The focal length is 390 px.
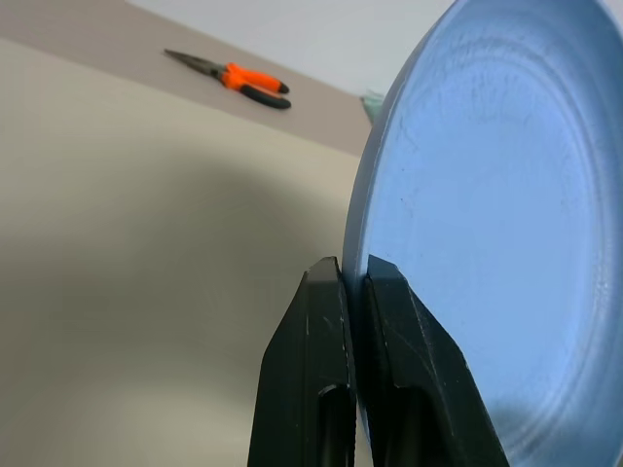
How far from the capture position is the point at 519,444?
0.496 feet

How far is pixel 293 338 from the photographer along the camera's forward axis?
0.068 m

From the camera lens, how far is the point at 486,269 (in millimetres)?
144

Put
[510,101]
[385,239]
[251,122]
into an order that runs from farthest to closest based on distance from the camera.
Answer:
1. [251,122]
2. [510,101]
3. [385,239]

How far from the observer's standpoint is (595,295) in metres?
0.191

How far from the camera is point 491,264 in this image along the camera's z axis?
0.145m

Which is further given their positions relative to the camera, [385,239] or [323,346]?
[385,239]

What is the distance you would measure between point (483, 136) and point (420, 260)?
0.184ft

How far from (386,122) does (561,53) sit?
12.0cm

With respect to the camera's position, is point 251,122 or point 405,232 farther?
point 251,122

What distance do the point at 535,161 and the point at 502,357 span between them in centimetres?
8.4

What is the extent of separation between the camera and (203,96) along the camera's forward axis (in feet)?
1.417

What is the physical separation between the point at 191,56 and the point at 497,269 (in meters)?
0.454

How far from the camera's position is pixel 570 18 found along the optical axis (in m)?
0.148

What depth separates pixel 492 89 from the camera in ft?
0.463

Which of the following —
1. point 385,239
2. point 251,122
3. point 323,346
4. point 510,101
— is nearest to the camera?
point 323,346

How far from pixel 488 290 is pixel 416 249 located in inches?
1.77

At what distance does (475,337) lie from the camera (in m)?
0.142

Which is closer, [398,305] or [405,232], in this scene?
[398,305]

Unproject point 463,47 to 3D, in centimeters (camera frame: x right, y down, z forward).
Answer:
(5.1, -6.3, 12.7)

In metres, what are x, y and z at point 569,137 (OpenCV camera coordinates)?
(0.118, -0.045, 0.174)

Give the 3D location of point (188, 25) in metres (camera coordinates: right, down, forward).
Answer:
(-0.172, -0.293, 0.529)

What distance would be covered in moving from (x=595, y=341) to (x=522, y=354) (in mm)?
53
